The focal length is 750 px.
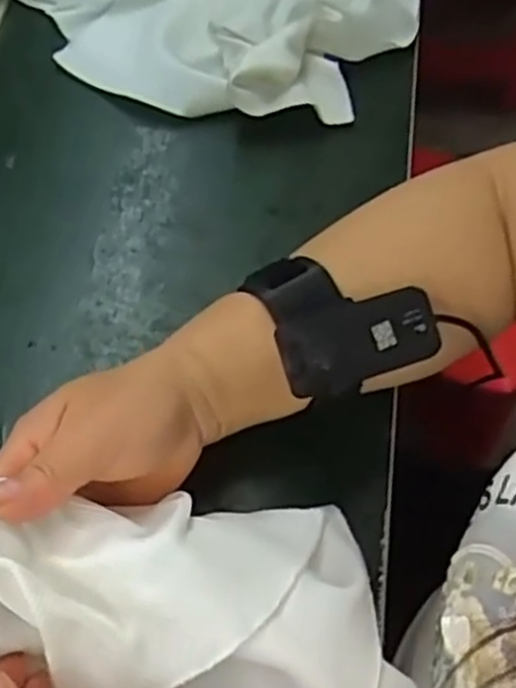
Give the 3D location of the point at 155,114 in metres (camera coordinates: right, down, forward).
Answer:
(-0.069, -0.153, 0.497)

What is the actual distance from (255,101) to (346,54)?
8.2 cm

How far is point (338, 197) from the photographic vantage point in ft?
1.559

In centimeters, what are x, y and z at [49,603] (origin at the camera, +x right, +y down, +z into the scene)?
(-7.8, 9.6, 26.8)

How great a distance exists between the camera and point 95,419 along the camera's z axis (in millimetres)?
299

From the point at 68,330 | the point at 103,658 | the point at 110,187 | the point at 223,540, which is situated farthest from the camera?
the point at 110,187

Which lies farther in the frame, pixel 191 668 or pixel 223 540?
pixel 223 540

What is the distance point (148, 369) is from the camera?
32.9 cm

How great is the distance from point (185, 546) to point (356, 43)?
0.365 metres

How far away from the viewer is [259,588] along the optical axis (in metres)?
0.303

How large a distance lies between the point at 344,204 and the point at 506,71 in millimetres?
1274

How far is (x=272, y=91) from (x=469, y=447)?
470 millimetres

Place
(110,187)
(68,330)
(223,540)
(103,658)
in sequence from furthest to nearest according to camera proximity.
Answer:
1. (110,187)
2. (68,330)
3. (223,540)
4. (103,658)

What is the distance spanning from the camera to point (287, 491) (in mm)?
373

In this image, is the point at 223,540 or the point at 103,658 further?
the point at 223,540

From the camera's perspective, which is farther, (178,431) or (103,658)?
(178,431)

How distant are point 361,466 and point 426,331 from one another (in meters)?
0.079

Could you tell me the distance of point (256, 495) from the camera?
1.216 feet

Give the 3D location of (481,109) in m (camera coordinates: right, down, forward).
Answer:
(0.439, -0.471, 1.605)

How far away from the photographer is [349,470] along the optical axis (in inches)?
14.87

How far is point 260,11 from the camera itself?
0.506 metres

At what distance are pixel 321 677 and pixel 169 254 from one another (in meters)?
0.251

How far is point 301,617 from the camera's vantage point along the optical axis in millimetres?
302
